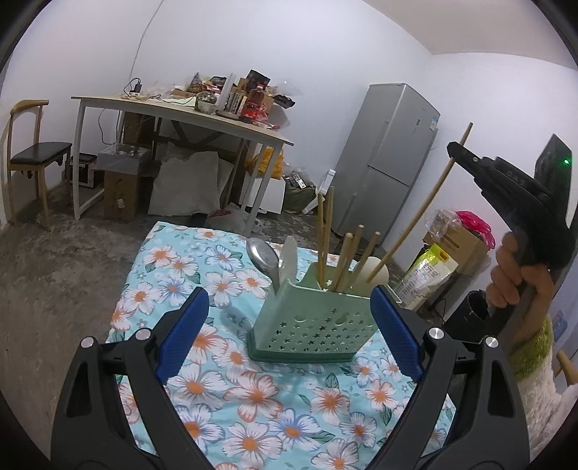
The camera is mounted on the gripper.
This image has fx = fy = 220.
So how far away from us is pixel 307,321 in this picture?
252 millimeters.
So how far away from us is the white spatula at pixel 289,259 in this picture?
244 millimeters.
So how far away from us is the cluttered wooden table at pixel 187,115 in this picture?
790 millimeters.
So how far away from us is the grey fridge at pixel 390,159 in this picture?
1848 millimeters.
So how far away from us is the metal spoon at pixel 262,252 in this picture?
286 millimeters.
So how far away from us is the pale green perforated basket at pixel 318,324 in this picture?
260 millimeters.
